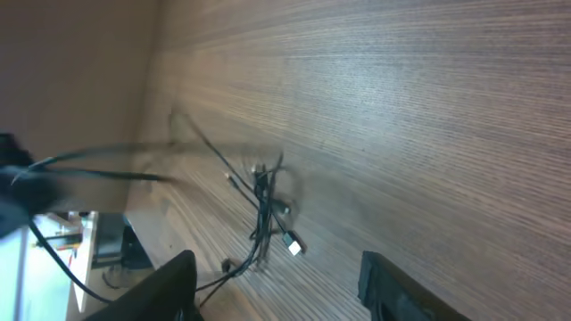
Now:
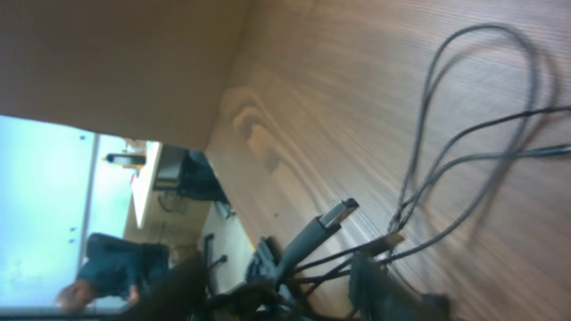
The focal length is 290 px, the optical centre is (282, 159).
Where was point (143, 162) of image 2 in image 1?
[79, 240]
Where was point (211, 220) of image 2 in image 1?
hidden
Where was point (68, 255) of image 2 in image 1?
out of view
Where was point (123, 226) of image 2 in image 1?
[64, 316]
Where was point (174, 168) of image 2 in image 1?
[116, 241]
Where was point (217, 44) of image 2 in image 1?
[120, 123]
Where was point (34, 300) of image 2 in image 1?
out of view
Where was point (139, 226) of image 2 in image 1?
[81, 311]
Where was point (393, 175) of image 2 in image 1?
[219, 195]
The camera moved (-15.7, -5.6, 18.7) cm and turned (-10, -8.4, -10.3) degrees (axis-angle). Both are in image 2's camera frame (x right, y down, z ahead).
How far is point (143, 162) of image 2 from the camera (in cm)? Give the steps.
Same point in image 1: (79, 240)
Lens distortion: small
Corrected for the turn = (79, 240) rotated by (10, 8.4, 10.3) degrees = (135, 153)
Parallax in y = 153 - 162 = -9 px, too small to triangulate
Depth by eye ≈ 201.3 cm
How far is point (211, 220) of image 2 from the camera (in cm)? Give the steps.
Same point in image 1: hidden, so can't triangulate
Depth by eye ≈ 274.1 cm
